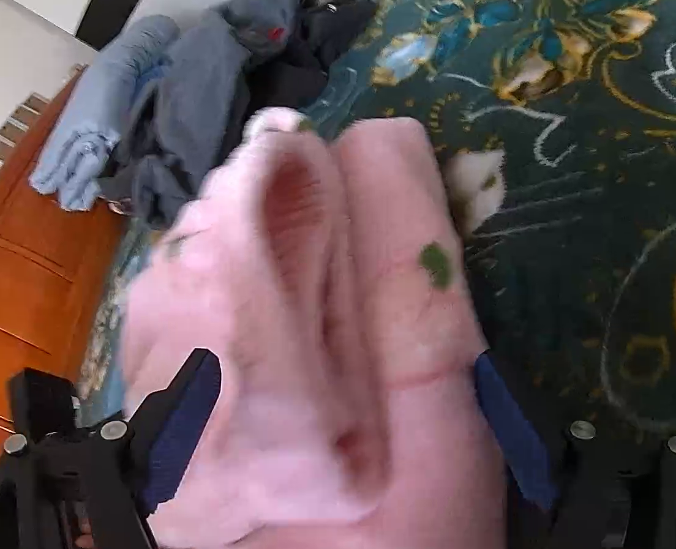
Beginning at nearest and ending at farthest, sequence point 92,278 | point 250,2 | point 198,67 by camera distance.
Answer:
point 198,67 → point 250,2 → point 92,278

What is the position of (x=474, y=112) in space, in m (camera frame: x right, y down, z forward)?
(0.076, -0.089, 0.186)

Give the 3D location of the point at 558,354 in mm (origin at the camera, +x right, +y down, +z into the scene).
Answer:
(75, 28, 111)

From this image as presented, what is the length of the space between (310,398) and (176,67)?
42.0 cm

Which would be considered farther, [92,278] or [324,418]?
[92,278]

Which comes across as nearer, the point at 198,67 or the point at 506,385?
the point at 506,385

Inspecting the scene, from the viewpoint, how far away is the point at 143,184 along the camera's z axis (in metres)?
0.31

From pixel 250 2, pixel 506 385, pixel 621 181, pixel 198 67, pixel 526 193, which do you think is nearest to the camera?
pixel 506 385

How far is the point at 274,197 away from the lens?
5.38 inches

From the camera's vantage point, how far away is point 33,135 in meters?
1.08

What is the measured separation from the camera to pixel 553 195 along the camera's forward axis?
5.22 inches

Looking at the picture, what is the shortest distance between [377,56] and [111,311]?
0.92 metres

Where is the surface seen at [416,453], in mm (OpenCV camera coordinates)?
(23, 54, 103)

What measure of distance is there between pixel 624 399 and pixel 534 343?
0.133 feet

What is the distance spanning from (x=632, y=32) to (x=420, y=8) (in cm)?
23.4

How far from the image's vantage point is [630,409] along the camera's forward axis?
8.4 centimetres

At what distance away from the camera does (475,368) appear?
0.361ft

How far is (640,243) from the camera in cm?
9.8

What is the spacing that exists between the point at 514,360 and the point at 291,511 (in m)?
0.09

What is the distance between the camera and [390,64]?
11.26 inches

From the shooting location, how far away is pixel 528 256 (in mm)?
134

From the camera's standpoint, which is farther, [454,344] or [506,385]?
[454,344]

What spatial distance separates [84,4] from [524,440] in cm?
233.2
